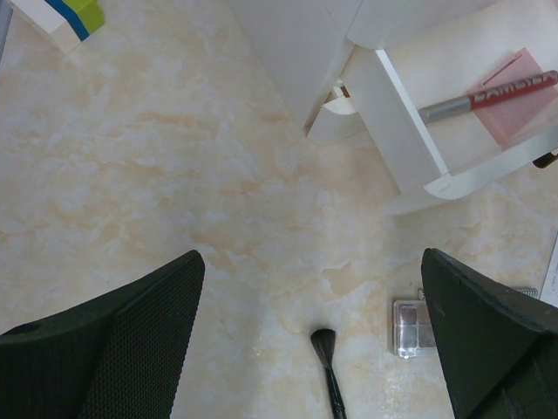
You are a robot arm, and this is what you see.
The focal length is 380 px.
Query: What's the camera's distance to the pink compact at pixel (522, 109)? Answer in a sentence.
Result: The pink compact at pixel (522, 109) sits 292 millimetres from the camera.
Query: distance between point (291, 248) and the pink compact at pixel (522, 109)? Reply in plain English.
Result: Straight-line distance, point (291, 248) to the pink compact at pixel (522, 109): 231 millimetres.
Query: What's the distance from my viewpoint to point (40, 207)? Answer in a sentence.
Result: The estimated depth of point (40, 207) from the camera is 336 millimetres.
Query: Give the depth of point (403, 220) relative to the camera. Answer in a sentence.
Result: Point (403, 220) is at a depth of 368 millimetres.
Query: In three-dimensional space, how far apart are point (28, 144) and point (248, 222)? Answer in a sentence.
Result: A string stretched from point (28, 144) to point (248, 222) would measure 200 millimetres.
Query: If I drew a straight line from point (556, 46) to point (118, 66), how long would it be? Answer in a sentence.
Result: The distance separating point (556, 46) and point (118, 66) is roughly 404 millimetres.
